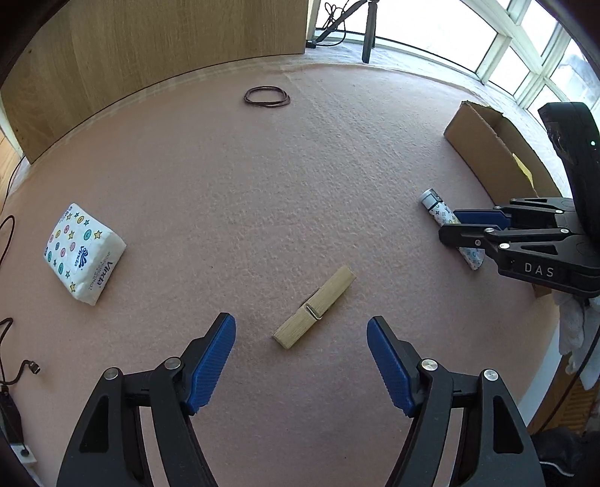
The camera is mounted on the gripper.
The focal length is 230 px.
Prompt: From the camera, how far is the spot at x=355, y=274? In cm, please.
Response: 14.9

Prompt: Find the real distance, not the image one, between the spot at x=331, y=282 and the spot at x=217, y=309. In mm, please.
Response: 71

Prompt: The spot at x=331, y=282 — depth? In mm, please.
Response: 139

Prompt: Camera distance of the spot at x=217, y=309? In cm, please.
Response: 13.0

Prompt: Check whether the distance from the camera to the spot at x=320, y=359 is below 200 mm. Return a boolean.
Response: true

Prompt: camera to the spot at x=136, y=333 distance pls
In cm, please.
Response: 11.5

